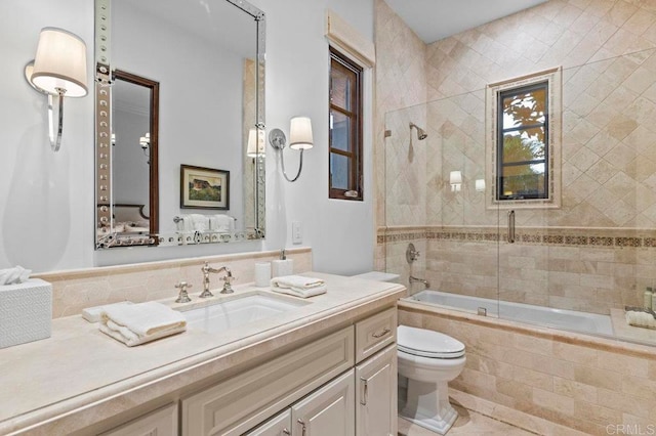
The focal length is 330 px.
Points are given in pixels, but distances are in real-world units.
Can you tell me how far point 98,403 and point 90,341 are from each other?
33 cm

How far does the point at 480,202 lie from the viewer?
2949 mm

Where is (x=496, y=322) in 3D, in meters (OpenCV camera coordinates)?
(1.07, 0.66, 2.12)

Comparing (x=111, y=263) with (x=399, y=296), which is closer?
(x=111, y=263)

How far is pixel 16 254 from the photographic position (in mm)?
1025

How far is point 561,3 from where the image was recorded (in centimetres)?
286

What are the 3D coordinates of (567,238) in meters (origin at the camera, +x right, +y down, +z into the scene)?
(1.93, 0.17, 2.70)

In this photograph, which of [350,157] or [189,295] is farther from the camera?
[350,157]

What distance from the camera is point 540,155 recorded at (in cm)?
281

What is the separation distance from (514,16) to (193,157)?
3.21 m

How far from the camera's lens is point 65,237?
1.12 m

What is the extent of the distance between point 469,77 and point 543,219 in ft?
5.08

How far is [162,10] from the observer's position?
4.51 feet

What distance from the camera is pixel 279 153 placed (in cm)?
188

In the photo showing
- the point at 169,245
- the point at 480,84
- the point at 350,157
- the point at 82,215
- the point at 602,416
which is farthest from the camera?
the point at 480,84

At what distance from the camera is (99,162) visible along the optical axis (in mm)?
1195

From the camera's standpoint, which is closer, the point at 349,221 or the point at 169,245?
the point at 169,245

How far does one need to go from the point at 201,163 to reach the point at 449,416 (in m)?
1.95

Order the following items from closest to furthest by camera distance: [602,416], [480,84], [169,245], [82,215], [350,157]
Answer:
[82,215] < [169,245] < [602,416] < [350,157] < [480,84]

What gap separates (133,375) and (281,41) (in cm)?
180

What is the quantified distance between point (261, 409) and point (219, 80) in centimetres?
140

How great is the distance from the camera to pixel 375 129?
9.00 ft

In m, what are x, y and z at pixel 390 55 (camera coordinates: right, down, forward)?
(0.55, -1.44, 2.96)
